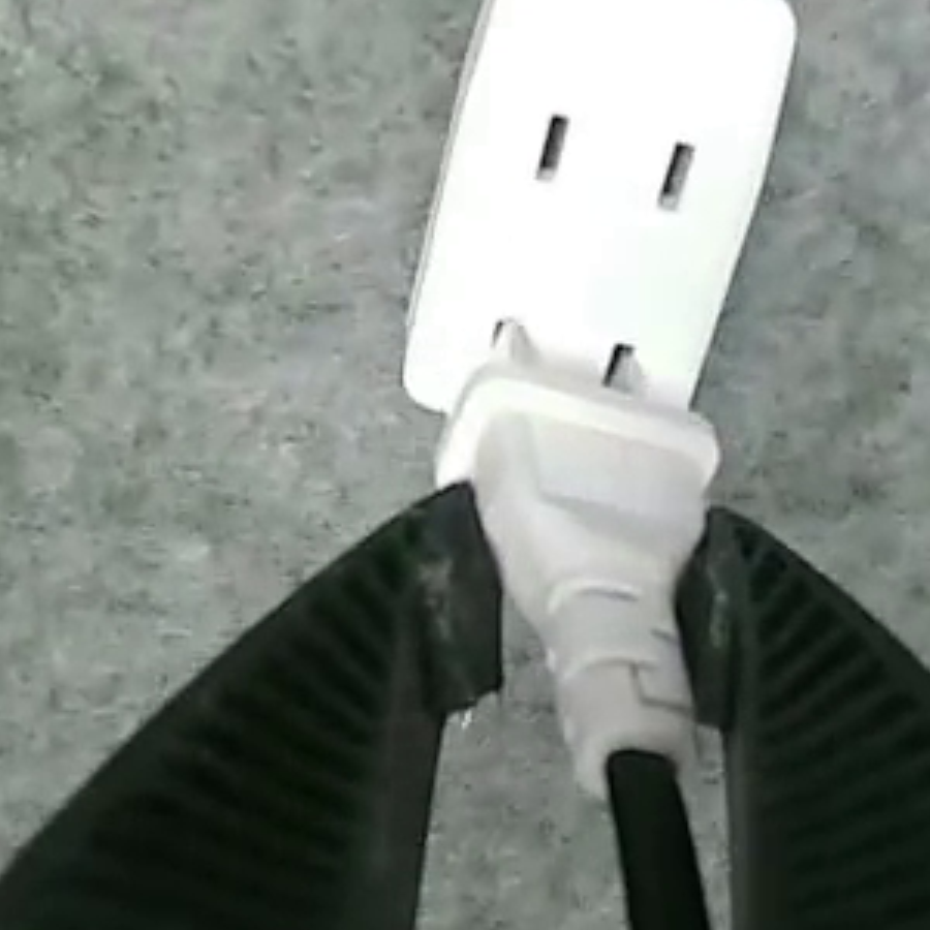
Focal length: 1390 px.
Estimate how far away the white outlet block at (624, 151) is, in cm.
12.8
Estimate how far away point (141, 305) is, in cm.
15.2
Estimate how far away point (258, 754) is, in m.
0.09
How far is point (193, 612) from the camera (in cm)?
17.0
